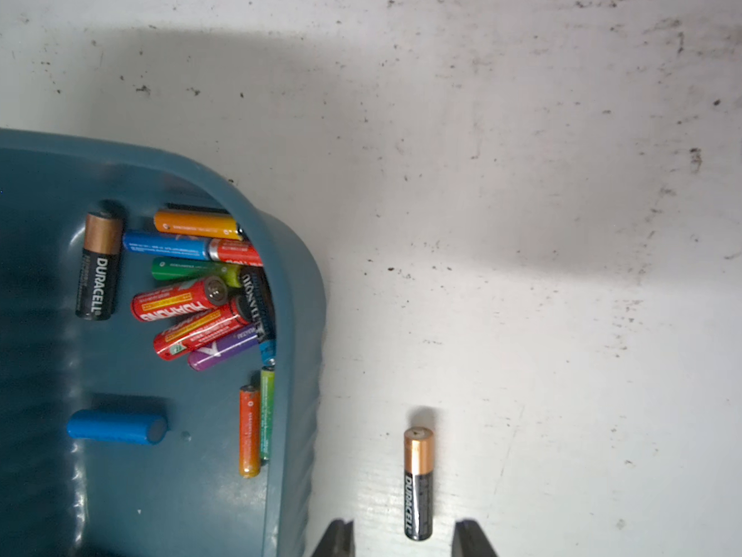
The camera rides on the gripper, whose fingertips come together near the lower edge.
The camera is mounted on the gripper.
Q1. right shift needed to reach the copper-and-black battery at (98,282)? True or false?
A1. False

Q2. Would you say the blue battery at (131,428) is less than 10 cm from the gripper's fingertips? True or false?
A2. False

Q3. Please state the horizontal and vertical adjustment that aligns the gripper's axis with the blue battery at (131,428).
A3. Left by 131 mm, down by 37 mm

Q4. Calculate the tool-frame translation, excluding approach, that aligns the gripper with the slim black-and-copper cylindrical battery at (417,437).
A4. Right by 10 mm, down by 28 mm

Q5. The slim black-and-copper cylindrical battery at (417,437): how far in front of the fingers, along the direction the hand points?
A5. 68 mm

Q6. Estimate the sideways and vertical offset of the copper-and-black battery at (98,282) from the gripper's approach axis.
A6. Left by 144 mm, up by 26 mm

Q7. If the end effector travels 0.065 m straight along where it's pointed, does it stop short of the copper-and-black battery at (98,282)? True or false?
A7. True

